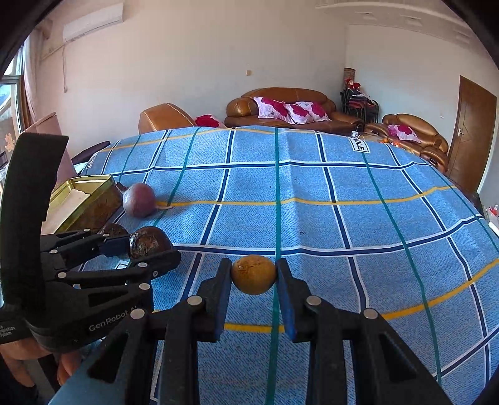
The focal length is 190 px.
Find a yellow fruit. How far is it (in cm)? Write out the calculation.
Pixel: (253, 274)
Edge pixels: (254, 254), (254, 295)
Apparent size = 295 - 254 = 41 px
Actual size ≈ 2.4 cm
Distance from the camera = focal length * actual size / apparent size = 190 * 2.4 / 41 = 11.1 cm
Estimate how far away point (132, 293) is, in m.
0.083
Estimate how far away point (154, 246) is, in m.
0.151
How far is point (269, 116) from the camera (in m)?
2.080
